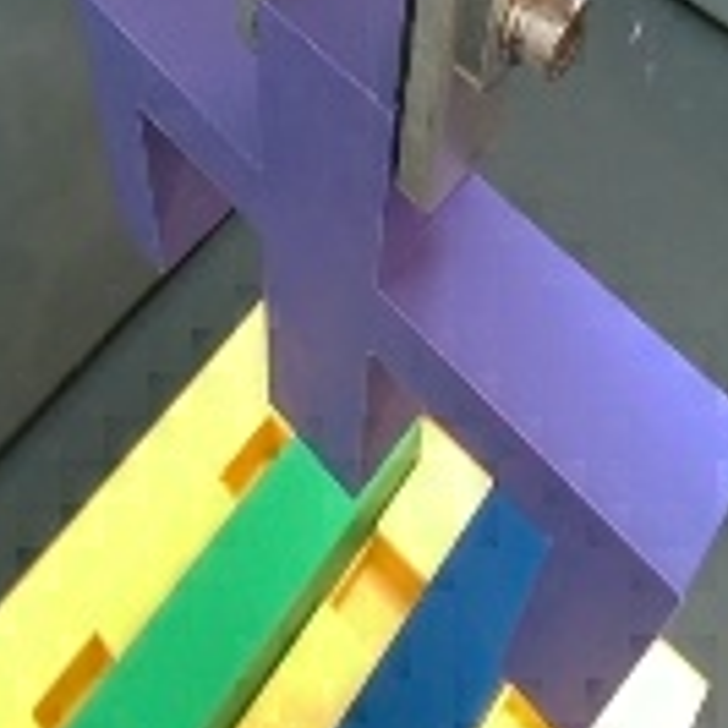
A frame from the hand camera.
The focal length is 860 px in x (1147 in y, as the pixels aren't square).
Prompt: distance from camera to the spot at x=270, y=391?
Response: Roughly 8.9 in.

Prompt: What is the distance between the camera and the spot at x=637, y=166?
Response: Roughly 21.4 in.

Prompt: What's the camera's distance to the spot at x=62, y=561?
Response: Roughly 14.2 in.

Prompt: From the camera, how far is the spot at x=249, y=402?
Response: Roughly 15.6 in.

Prompt: What's the distance from my viewpoint to the spot at x=457, y=533?
Response: Roughly 14.8 in.

Prompt: Work out how far the spot at x=221, y=462 is from the camera's viewpoint.
Response: Roughly 15.1 in.

